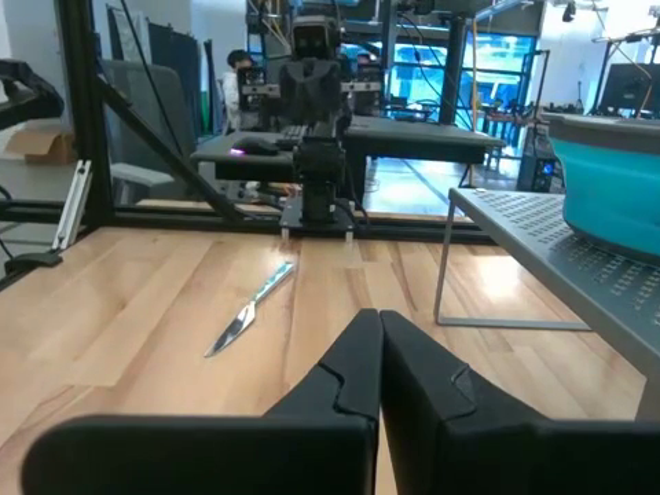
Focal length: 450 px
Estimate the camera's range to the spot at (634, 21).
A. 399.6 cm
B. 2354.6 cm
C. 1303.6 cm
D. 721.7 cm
A
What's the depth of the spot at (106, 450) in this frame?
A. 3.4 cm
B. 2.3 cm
A
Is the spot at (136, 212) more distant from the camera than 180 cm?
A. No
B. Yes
A
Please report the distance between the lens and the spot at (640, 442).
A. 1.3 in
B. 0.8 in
A
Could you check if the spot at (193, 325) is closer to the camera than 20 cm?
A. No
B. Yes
A
